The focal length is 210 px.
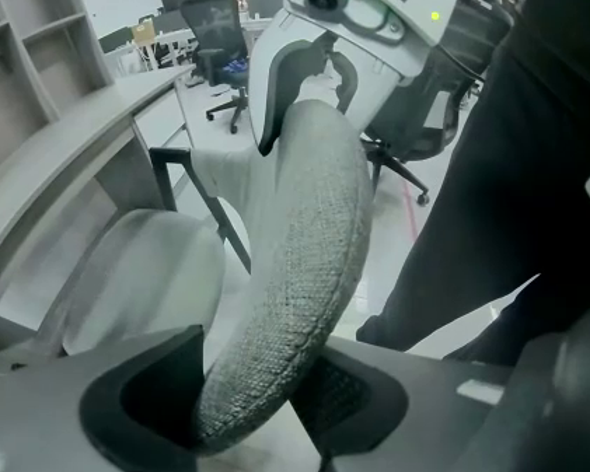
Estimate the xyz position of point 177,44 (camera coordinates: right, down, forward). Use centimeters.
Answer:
(-158.2, -293.0, 212.2)

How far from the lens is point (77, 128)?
27.2 cm

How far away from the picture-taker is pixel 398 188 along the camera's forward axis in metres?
1.265

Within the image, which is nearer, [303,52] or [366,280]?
[303,52]

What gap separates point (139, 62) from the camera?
238.5cm

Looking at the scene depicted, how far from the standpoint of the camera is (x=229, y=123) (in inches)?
63.40

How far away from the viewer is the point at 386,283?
941mm

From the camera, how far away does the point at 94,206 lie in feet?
1.962

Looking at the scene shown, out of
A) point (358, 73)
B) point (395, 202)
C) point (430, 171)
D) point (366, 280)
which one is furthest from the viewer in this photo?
point (430, 171)

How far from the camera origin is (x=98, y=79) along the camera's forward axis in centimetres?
43.5

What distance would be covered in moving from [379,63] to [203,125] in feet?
6.254

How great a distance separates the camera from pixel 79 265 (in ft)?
1.651

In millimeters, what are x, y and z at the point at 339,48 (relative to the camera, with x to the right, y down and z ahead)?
(40, -132, 123)

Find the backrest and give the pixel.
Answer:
[304,237]

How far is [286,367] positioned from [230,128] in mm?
1744

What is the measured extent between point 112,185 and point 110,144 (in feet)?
1.189

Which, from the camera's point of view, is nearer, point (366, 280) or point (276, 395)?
point (276, 395)

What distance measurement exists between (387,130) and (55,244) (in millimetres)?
1389
